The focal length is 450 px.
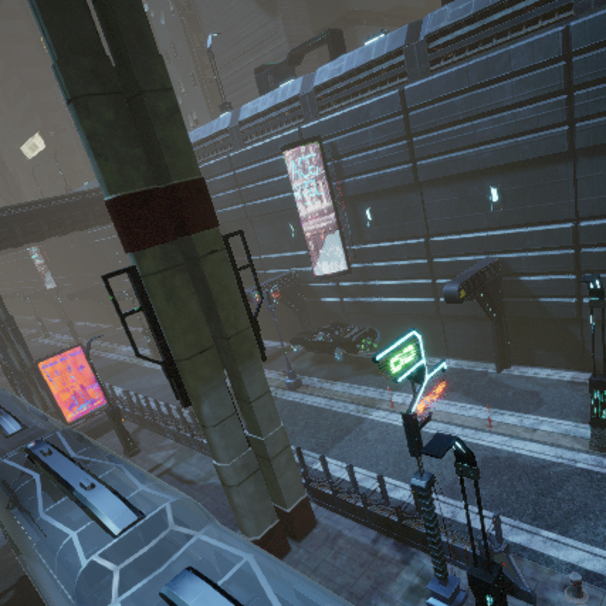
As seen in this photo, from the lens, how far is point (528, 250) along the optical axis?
17389 mm

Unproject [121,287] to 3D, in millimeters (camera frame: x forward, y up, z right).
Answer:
(46108, 1237, -17678)

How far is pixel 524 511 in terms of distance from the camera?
11491 millimetres

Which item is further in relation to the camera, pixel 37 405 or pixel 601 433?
pixel 37 405

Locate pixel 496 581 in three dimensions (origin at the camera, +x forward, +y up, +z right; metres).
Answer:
(7.35, -4.92, 3.42)

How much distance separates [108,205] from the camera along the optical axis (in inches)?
383

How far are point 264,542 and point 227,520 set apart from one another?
10.7ft

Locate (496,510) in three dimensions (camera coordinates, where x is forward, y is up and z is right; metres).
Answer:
(11.82, -5.80, 5.40)

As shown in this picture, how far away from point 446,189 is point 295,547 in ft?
48.2

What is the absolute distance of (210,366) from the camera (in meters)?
10.8

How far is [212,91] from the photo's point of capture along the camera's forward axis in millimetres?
47520

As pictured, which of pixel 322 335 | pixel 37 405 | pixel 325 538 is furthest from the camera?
pixel 37 405

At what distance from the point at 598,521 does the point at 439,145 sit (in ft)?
46.5

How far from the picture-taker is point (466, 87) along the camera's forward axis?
17.0m

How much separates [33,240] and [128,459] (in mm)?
14893

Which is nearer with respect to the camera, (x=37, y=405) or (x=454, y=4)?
(x=454, y=4)

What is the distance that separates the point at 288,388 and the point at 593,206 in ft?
49.9

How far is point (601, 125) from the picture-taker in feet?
47.3

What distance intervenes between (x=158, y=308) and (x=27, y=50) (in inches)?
3167

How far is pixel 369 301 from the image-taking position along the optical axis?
78.1 ft

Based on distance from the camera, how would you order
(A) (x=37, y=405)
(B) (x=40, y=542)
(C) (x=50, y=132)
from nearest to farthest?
(B) (x=40, y=542) → (A) (x=37, y=405) → (C) (x=50, y=132)

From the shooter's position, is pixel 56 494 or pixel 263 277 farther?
pixel 263 277

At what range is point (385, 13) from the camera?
39330 millimetres
